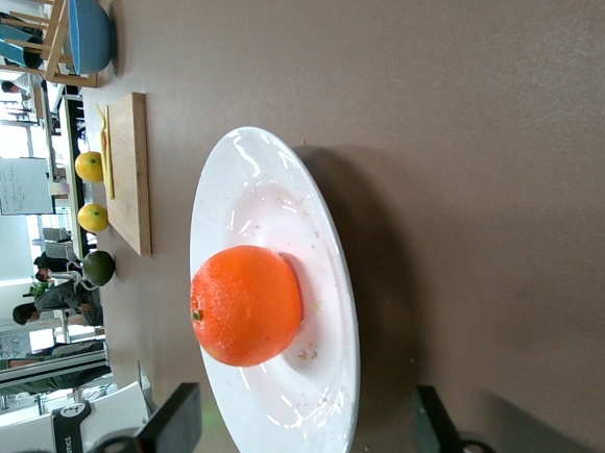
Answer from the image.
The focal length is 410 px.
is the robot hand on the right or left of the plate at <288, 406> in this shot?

Right.

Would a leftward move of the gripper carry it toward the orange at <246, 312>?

Yes.

